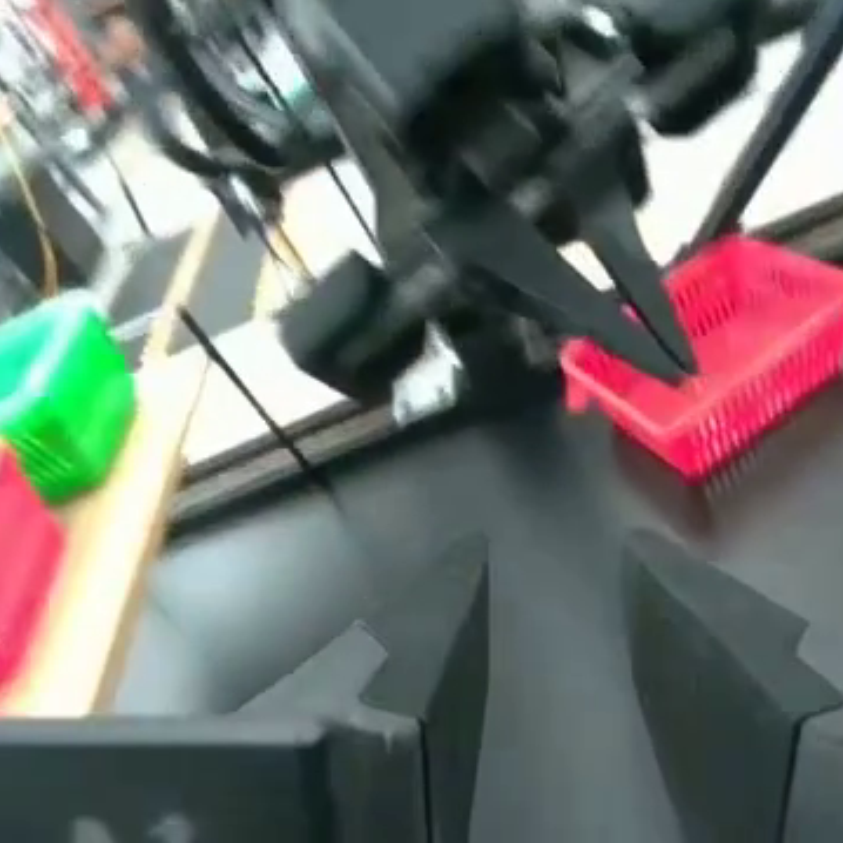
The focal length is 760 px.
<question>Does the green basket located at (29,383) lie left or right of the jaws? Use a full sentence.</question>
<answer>To line up with the green basket located at (29,383), the gripper must shift left.</answer>
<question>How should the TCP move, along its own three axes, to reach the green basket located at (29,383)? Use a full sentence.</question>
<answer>In the end effector's own frame, reaching the green basket located at (29,383) takes a move of 253 mm left, 59 mm down and 285 mm forward.</answer>
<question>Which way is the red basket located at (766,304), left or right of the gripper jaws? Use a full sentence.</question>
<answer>To center on the red basket located at (766,304), the arm must translate right.</answer>
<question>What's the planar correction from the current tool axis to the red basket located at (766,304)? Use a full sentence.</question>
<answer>Aligning the claw with the red basket located at (766,304) in the end effector's frame takes 174 mm right and 40 mm down.</answer>
